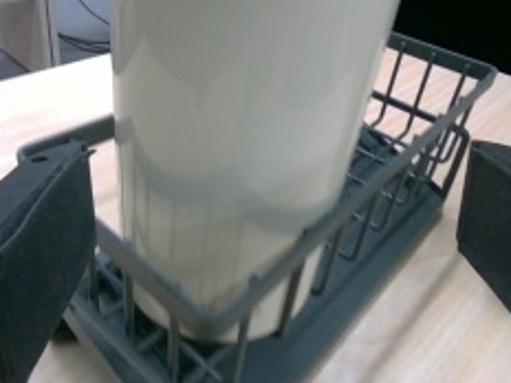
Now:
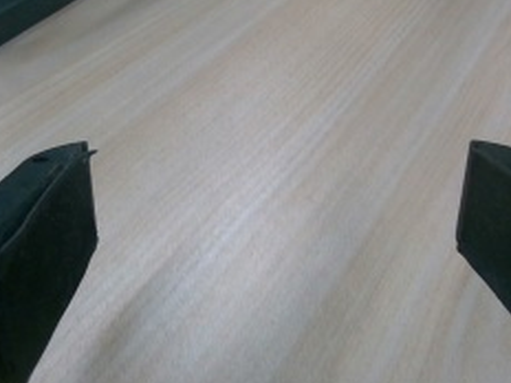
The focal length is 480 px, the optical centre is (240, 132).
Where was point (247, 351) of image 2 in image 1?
out of view
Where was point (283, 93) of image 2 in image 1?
out of view
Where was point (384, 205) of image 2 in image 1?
out of view
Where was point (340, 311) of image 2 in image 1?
out of view
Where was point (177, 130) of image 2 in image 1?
out of view
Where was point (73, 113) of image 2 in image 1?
out of view
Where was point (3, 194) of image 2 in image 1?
on the gripper
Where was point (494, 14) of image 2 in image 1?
out of view
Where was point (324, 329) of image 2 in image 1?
out of view
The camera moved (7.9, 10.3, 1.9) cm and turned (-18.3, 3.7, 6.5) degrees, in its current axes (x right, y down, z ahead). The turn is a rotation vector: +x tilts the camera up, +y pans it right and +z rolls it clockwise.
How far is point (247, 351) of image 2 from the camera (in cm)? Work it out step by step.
In image 1: out of view, so can't triangulate
Depth by eye ~ 11.6 cm
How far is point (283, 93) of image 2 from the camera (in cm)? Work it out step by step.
In image 1: out of view, so can't triangulate
Depth by eye ~ 17.3 cm
